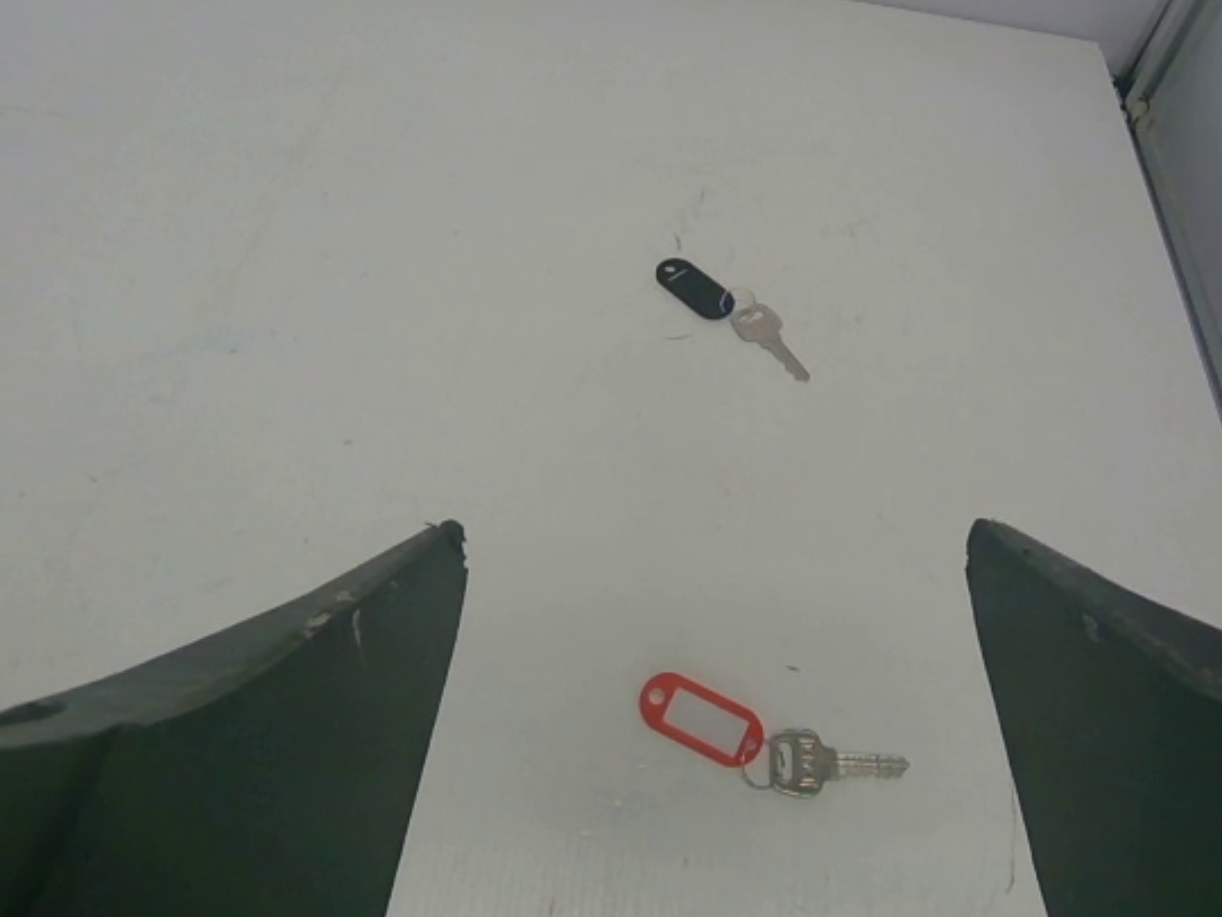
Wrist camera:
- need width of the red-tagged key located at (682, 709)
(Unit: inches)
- About 0.8 in.
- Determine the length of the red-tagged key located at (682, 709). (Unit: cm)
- Probably 4.8 cm.
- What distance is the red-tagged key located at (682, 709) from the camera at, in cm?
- It's 32.7 cm away.
